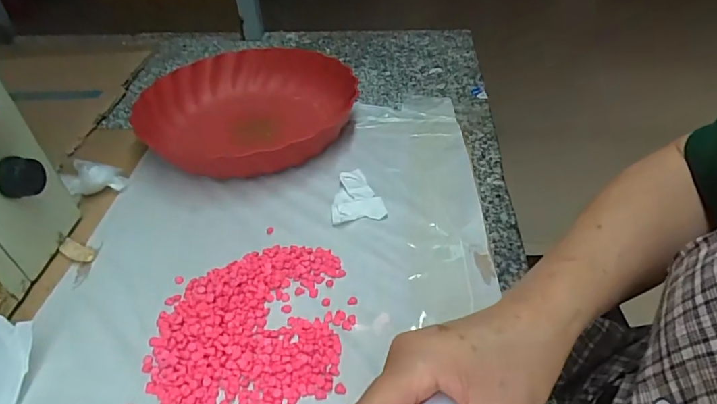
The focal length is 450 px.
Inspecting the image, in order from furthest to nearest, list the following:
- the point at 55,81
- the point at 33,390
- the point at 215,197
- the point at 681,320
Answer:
1. the point at 55,81
2. the point at 215,197
3. the point at 33,390
4. the point at 681,320

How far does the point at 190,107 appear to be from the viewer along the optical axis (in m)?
0.57

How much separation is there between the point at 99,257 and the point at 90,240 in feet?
0.09

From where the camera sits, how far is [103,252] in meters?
0.40

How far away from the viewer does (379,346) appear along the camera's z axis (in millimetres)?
314

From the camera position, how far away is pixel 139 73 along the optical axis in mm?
699

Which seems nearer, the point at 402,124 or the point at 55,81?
the point at 402,124

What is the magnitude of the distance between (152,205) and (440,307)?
297 millimetres

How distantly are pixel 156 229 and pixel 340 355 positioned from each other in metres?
0.22

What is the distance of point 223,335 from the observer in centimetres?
31.7

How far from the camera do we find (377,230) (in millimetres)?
398

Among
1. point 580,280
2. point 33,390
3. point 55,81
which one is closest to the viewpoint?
point 580,280

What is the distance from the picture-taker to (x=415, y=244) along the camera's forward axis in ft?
1.27

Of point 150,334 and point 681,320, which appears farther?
point 150,334

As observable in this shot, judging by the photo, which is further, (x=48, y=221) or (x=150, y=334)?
(x=48, y=221)

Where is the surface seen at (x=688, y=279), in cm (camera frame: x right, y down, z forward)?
(17.4, 4.1, 23.7)

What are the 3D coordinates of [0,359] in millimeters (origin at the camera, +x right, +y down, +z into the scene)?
(-239, 105, 299)

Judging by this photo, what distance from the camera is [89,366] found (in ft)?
1.04

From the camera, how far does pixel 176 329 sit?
1.055ft

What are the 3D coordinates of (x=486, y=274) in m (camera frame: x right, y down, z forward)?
(0.102, 0.058, 0.360)

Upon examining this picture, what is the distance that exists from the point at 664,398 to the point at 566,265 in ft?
0.26

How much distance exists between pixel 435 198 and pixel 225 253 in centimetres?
20.1

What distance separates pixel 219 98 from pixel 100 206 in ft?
0.70
